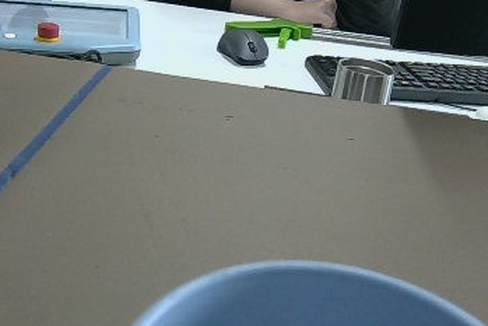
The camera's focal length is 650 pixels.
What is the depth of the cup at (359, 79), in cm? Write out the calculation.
Real size ≈ 5.6 cm
Edge pixels: (335, 76), (392, 84)
Size in the image = √((392 − 335)² + (84 − 76)²) = 58 px
Distance = focal length × real size / size in the image = 650 × 5.6 / 58 = 62.8 cm
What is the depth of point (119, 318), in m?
0.304
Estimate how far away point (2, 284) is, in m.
0.315
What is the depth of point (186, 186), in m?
0.425
